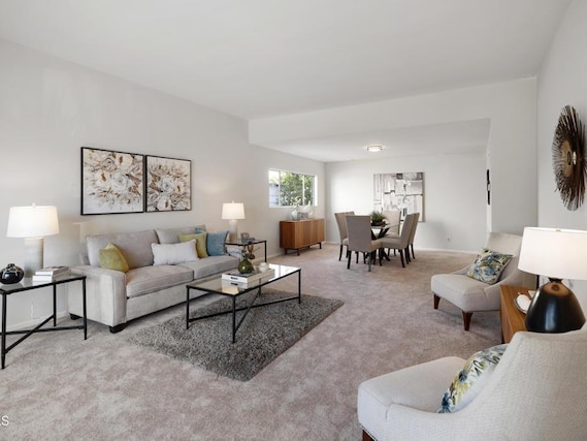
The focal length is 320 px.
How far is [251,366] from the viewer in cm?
231

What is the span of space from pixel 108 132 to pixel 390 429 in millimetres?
4021

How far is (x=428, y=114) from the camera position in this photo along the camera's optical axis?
437cm

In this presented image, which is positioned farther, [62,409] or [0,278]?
[0,278]

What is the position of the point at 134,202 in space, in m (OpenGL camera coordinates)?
(-1.99, 0.22, -4.05)

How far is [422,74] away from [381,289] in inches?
106

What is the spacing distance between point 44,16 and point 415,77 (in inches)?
142

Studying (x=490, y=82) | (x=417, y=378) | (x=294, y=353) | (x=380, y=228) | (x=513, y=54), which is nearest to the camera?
(x=417, y=378)

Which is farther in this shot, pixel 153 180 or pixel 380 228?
pixel 380 228

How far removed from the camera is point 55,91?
3.27 meters

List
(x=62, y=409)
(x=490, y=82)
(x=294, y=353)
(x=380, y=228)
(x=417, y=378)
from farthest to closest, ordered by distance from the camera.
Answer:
1. (x=380, y=228)
2. (x=490, y=82)
3. (x=294, y=353)
4. (x=62, y=409)
5. (x=417, y=378)

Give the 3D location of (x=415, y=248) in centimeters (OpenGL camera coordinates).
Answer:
(296, -68, -781)

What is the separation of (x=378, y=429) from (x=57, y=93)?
158 inches

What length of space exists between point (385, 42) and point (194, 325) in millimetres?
3163

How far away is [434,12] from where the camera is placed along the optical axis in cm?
249

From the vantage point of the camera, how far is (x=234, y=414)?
1.81 metres

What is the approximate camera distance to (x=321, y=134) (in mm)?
5228

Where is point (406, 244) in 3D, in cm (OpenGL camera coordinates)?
(209, -44, -592)

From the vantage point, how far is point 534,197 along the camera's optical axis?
394 centimetres

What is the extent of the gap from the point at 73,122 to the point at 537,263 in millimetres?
4211

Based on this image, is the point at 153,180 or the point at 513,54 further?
the point at 153,180

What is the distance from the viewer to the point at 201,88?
414cm

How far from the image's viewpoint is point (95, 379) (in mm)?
2169
